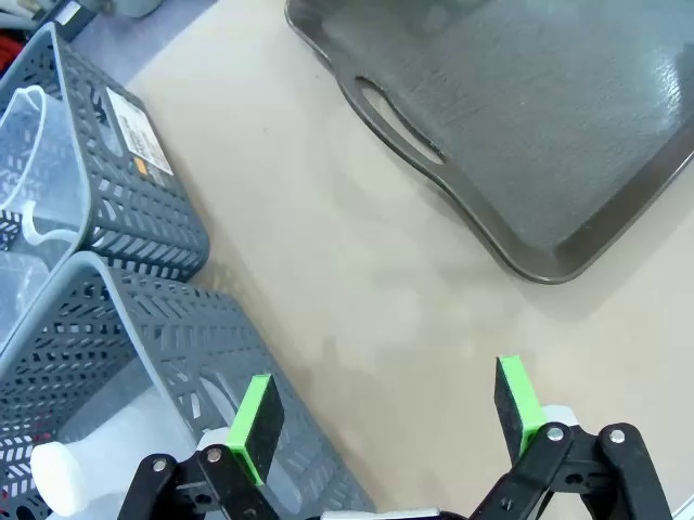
Can you tell how much farther the camera is from the spot at <21, 171> than from the whitish flask at pixel <65, 477>? -> Approximately 10.9 centimeters.
What distance is the spot at <412, 341> from the camera at? -> Approximately 24.1 centimeters.
What's the distance from my viewpoint to the spot at <108, 470>? -> Approximately 28.0 centimeters.
